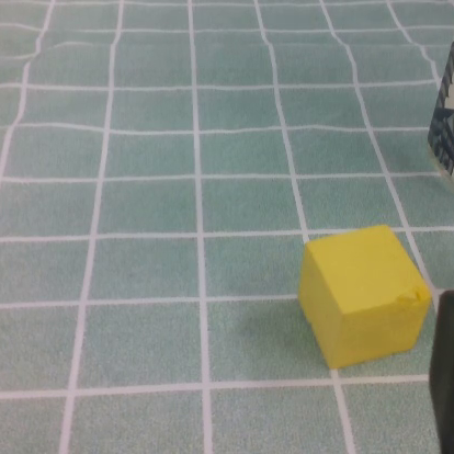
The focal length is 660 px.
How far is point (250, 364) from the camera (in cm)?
24.8
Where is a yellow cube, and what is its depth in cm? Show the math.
Pixel: (362, 295)
Edges: (347, 232), (381, 356)
Size in pixels = sqrt((381 - 347)^2 + (356 - 232)^2) = 129 px
True size ≈ 4.8 cm
Depth = focal length * true size / size in pixels = 660 * 4.8 / 129 = 24.6 cm
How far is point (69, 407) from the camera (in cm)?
23.3
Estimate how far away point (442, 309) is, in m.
0.108
